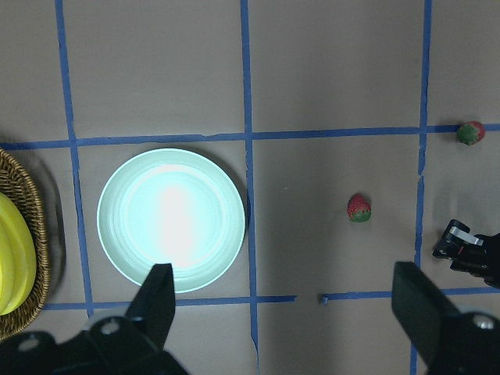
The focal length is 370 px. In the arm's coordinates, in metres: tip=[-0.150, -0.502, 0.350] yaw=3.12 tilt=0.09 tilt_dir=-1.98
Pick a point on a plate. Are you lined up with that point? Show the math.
Plate: at (170, 207)
Where the gripper would land: (262, 184)
Offset right in the image ≈ -0.125 m
Offset up in the image ≈ -0.029 m
Image right, in the arm's axes = (cos(yaw), sin(yaw)) = (cos(3.12), sin(3.12)) = (-1.000, 0.022)
Image up, in the arm's axes = (-sin(yaw), cos(yaw)) = (-0.022, -1.000)
Move = offset right · image right + offset up · image up = -0.125 · (-1.000, 0.022) + (-0.029) · (-0.022, -1.000) = (0.126, 0.026) m
New position = tip + move = (-0.150, -0.502) + (0.126, 0.026) = (-0.024, -0.476) m
Length of the move = √(0.126² + 0.026²) = 0.129 m
Lined up (within 0.02 m)? 0.129 ≥ 0.02, so no
